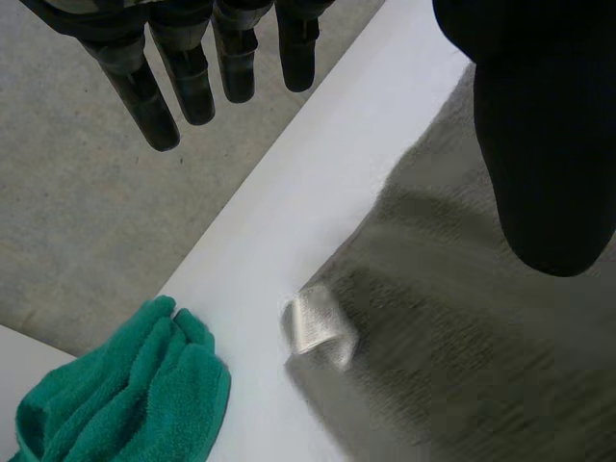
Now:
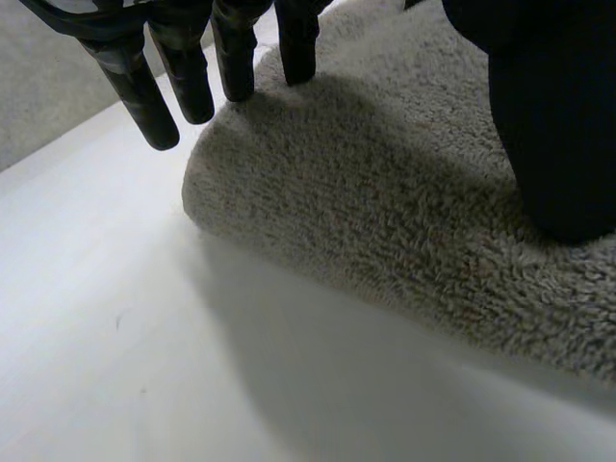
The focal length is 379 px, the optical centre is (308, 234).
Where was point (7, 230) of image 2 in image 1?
[272, 241]
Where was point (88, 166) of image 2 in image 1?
[311, 171]
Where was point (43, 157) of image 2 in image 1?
[252, 187]
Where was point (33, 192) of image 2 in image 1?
[270, 210]
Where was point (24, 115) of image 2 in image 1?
[225, 160]
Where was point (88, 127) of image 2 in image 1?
[277, 151]
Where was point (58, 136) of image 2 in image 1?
[251, 169]
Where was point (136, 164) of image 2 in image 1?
[369, 148]
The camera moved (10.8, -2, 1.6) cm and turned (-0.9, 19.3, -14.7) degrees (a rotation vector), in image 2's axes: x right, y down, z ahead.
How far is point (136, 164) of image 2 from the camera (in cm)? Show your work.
Match in image 1: (369, 148)
Lens distortion: small
Without the rotation = (369, 148) rotated by (0.9, -19.3, 14.7) degrees = (262, 144)
Parallax in x = 262 - 136 = 126 px
Pixels from centre = 262 - 308 = -46 px
Depth = (focal length * move right - pixels from centre * move ahead) / parallax = (379 * 10.8 - (-46) * 1.6) / 126 = (4093.2 - (-73.6)) / 126 = 4166.8 / 126 = 33.1 cm
